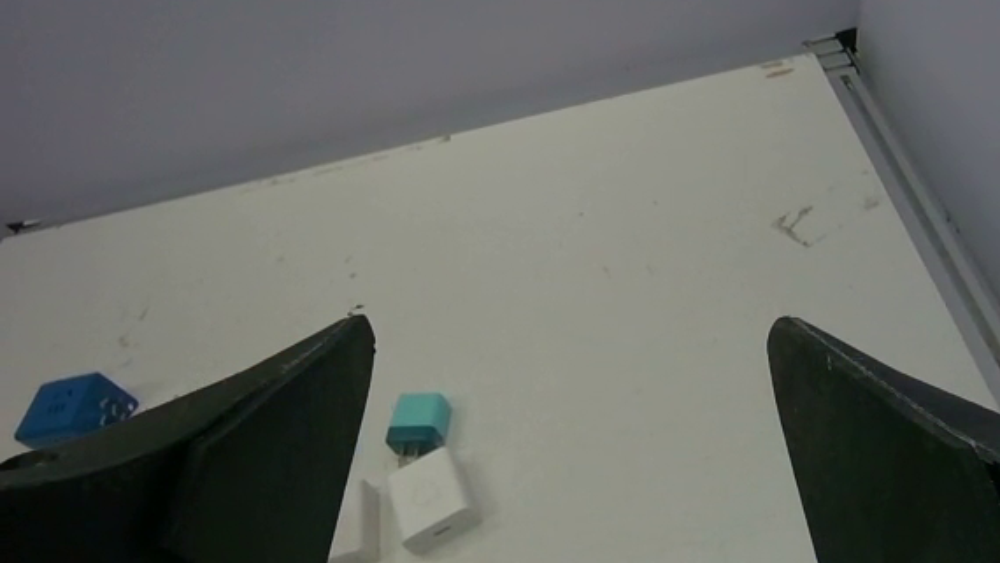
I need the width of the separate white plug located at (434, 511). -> It measures about 5.2 centimetres.
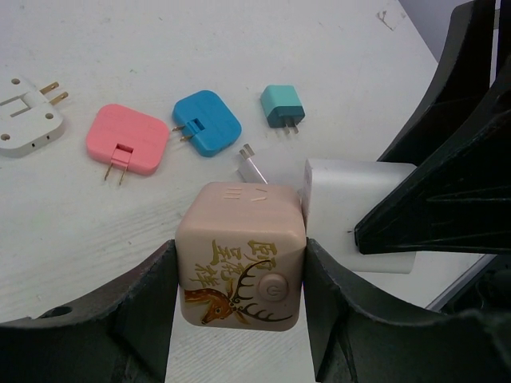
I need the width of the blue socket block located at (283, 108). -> It measures about 4.4 centimetres.
